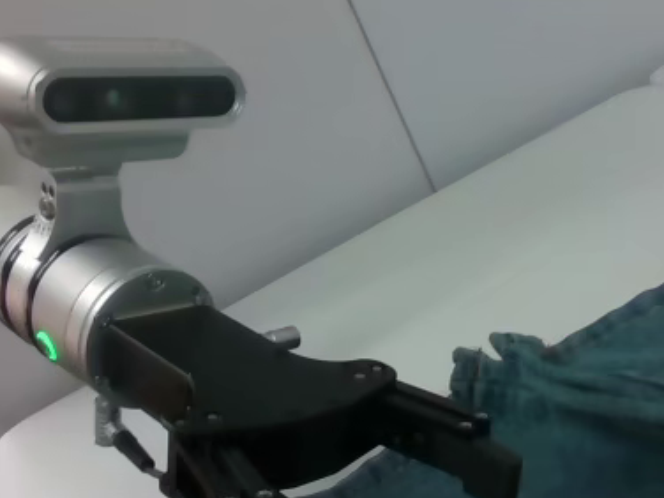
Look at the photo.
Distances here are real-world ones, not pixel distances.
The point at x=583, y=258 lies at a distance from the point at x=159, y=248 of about 365 millimetres.
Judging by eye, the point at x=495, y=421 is 487 millimetres from the camera.
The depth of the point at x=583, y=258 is 631 millimetres.
